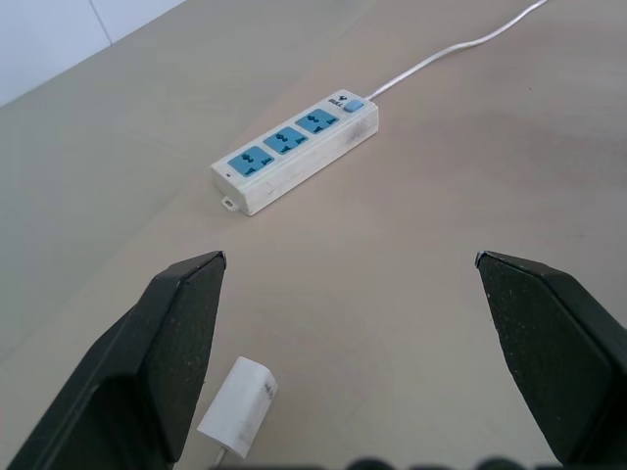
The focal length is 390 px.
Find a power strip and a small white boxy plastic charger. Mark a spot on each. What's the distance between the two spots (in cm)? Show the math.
Power strip: pixel (272, 164), depth ≈ 34.6 cm
Small white boxy plastic charger: pixel (231, 421), depth ≈ 20.2 cm
Difference across the image ≈ 16.2 cm
Depth difference = 34.6 − 20.2 = 14.4 cm
Straight-line distance = √(difference across the image² + depth difference²) = √(16.2² + 14.4²) = 21.7 cm
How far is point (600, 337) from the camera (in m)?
0.062
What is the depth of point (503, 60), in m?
0.466
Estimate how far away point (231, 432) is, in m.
0.199
